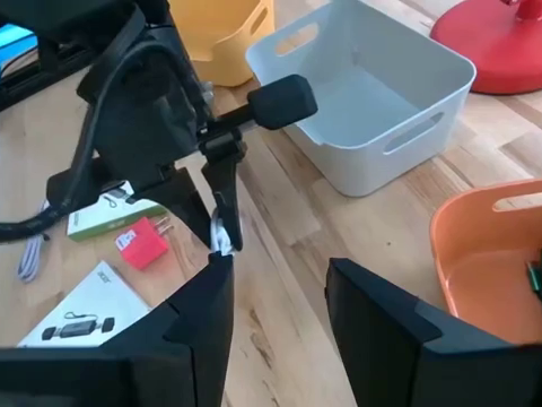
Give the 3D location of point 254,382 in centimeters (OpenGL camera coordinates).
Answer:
(-1.3, -13.8, -28.0)

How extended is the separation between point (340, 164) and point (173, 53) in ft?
0.54

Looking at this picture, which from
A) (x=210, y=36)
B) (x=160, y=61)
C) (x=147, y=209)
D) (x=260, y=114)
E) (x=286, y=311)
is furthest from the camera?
(x=210, y=36)

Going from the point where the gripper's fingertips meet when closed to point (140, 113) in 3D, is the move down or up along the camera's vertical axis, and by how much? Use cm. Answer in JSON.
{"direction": "up", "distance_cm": 6.9}

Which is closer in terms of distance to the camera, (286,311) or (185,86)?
(185,86)

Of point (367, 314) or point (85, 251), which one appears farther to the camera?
point (85, 251)

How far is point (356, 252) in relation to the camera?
12.69 inches

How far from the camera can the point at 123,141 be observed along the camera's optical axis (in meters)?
0.20

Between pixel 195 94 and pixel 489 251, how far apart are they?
0.25 meters

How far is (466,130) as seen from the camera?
37.0 centimetres

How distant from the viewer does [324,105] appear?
1.416ft

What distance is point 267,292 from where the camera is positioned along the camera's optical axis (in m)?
0.32

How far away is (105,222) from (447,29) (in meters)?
0.43

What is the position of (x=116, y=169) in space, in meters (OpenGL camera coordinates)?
(-0.093, 0.021, -0.215)

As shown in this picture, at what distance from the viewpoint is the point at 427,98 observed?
1.225ft

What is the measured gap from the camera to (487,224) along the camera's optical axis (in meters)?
0.27

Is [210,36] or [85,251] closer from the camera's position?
[85,251]

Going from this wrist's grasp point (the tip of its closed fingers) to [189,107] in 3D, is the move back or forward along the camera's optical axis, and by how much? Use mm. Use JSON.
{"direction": "forward", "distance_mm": 109}

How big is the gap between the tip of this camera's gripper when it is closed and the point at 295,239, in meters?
0.23

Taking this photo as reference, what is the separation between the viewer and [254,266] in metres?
0.34

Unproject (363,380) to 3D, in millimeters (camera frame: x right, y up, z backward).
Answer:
(20, -39, -81)

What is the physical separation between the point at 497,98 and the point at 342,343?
0.39 meters

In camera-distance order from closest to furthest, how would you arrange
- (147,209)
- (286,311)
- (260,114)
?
(260,114), (286,311), (147,209)

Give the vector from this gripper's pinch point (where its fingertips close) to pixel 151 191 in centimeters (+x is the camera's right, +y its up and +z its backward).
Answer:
(-8.0, 2.7, -11.9)

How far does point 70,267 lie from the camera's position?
0.38 m

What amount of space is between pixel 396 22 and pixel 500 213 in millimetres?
210

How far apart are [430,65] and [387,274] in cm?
19.8
